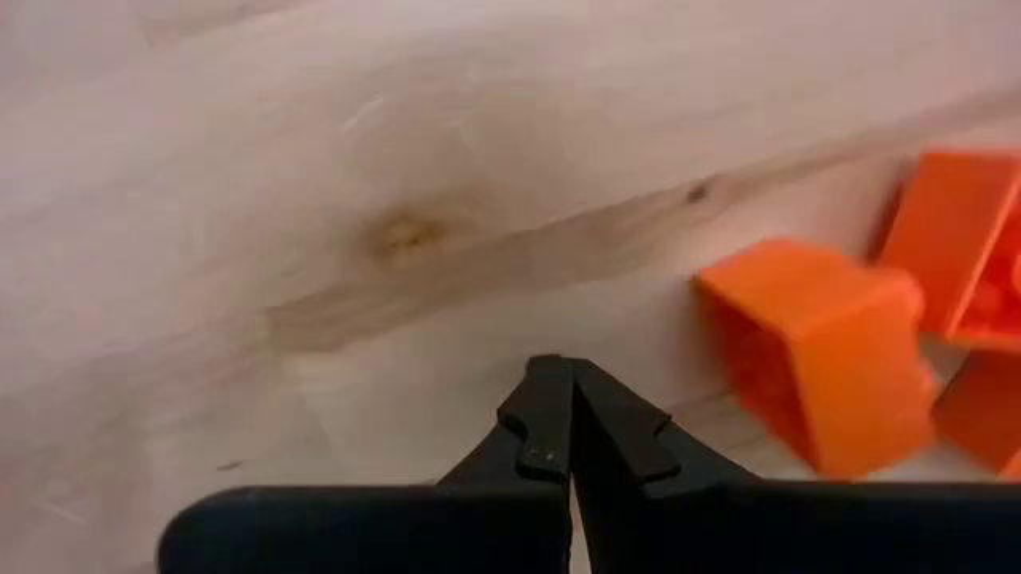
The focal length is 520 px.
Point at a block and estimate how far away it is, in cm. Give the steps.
Location: (951, 244)
Opposite edges: (949, 152), (949, 340)
Span in the image = 340 − 152 = 188 px
Real span ≈ 3.5 cm
Distance from the camera = focal length × real span / span in the image = 520 × 3.5 / 188 = 9.7 cm
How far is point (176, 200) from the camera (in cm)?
8.5
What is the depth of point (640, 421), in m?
0.07
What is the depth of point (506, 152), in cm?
8.7
